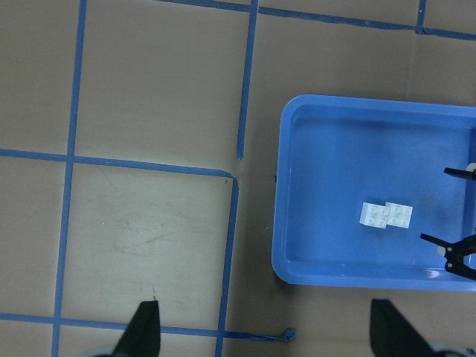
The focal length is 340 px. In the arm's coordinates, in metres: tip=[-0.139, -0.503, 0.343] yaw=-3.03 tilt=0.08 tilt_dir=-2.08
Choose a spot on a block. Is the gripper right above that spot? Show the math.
Block: at (374, 216)
Where the gripper would land: (238, 208)
Gap right in the picture ~ 0.195 m
Gap up in the picture ~ -0.012 m
Picture right, in the arm's axes = (cos(yaw), sin(yaw)) = (cos(-3.03), sin(-3.03)) = (-0.994, -0.111)
Picture up, in the arm's axes = (-sin(yaw), cos(yaw)) = (0.111, -0.994)
Move = gap right * picture right + gap up * picture up = 0.195 * (-0.994, -0.111) + (-0.012) * (0.111, -0.994) = (-0.195, -0.010) m
Target = tip + move = (-0.139, -0.503) + (-0.195, -0.010) = (-0.334, -0.513) m
Distance to move = sqrt((-0.195)**2 + (-0.010)**2) = 0.195 m
Lined up (within 0.02 m)? 0.195 >= 0.02, so no
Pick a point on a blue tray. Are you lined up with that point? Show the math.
Blue tray: at (352, 152)
Where the gripper would land: (238, 208)
Gap right in the picture ~ 0.171 m
Gap up in the picture ~ 0.081 m
Picture right, in the arm's axes = (cos(yaw), sin(yaw)) = (cos(-3.03), sin(-3.03)) = (-0.994, -0.111)
Picture up, in the arm's axes = (-sin(yaw), cos(yaw)) = (0.111, -0.994)
Move = gap right * picture right + gap up * picture up = 0.171 * (-0.994, -0.111) + 0.081 * (0.111, -0.994) = (-0.161, -0.099) m
Target = tip + move = (-0.139, -0.503) + (-0.161, -0.099) = (-0.300, -0.602) m
Distance to move = sqrt((-0.161)**2 + (-0.099)**2) = 0.189 m
Lined up (within 0.02 m)? 0.189 >= 0.02, so no
